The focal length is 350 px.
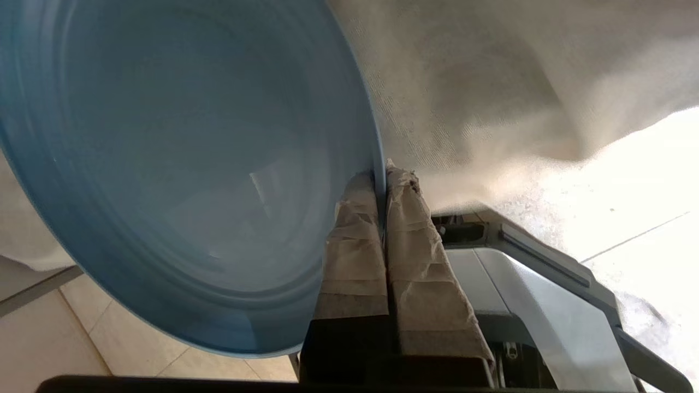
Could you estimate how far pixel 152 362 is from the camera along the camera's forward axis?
139.0 cm

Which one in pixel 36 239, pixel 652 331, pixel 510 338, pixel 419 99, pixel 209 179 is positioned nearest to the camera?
pixel 419 99

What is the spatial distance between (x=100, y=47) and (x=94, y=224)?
0.298ft

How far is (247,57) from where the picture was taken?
0.505 ft

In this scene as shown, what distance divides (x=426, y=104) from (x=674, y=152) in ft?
1.82

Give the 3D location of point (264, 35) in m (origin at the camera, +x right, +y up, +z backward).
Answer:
(-0.037, 0.068, -0.145)

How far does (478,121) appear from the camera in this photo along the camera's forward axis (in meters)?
0.16

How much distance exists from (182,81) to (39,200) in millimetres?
93

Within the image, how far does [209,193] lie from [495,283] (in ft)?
1.18

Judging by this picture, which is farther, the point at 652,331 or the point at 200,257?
the point at 652,331

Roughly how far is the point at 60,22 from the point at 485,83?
18.6 centimetres

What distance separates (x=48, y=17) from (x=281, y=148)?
11.3 centimetres

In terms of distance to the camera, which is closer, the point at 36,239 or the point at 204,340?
the point at 204,340

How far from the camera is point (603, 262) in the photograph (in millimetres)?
599

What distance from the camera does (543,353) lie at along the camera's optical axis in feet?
1.41

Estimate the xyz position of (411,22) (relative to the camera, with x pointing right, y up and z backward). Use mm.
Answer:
(24, 73, -145)

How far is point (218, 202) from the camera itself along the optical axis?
0.625 ft

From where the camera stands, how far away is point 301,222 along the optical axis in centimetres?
17.7

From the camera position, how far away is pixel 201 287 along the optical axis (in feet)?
0.65

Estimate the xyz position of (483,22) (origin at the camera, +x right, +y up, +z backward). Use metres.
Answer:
(0.051, 0.069, -0.138)

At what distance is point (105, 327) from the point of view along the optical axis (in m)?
1.44

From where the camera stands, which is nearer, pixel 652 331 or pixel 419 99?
pixel 419 99

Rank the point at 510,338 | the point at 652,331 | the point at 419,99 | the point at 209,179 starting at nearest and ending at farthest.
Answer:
the point at 419,99 < the point at 209,179 < the point at 510,338 < the point at 652,331
